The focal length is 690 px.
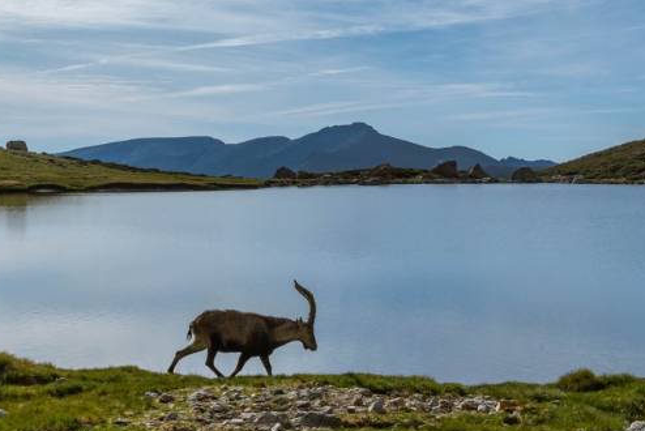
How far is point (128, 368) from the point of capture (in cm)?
2214

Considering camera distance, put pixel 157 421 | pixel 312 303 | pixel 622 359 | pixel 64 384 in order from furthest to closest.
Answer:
1. pixel 622 359
2. pixel 312 303
3. pixel 64 384
4. pixel 157 421

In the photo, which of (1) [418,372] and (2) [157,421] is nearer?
(2) [157,421]

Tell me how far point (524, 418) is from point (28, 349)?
24180 millimetres

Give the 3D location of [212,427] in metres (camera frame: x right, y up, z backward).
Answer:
(-2.38, -4.57, -15.05)

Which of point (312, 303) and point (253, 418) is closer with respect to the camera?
point (253, 418)

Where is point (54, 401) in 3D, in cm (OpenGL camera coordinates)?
(-670, -464, -1732)

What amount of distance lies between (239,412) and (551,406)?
8.38 meters

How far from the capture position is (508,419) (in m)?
17.1

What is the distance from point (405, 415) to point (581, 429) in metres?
4.05

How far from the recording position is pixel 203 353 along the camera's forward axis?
3250cm

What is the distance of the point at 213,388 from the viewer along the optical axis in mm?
19564

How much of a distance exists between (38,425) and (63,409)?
4.66 ft

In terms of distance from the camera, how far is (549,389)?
20.8 m

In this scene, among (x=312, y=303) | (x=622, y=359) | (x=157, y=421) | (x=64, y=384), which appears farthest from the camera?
(x=622, y=359)

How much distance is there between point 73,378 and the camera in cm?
2072

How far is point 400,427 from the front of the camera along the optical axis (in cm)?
1577

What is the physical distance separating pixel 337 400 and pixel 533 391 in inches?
246

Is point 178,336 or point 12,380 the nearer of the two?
point 12,380

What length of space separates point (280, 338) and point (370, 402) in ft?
20.3

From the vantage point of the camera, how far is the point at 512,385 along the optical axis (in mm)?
21788

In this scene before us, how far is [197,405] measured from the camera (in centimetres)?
1721

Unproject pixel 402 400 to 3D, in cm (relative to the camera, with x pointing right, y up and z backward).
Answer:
(211, -487, -1852)
